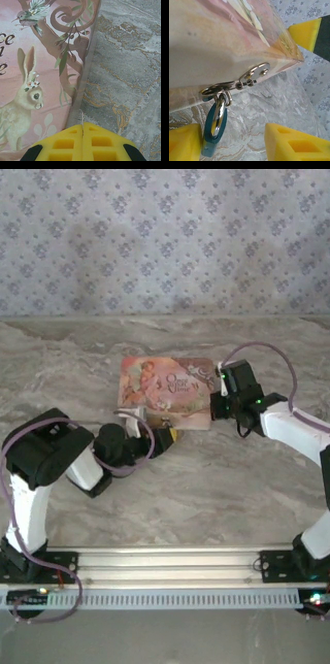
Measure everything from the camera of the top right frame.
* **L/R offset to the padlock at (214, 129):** 0.4 in to the left
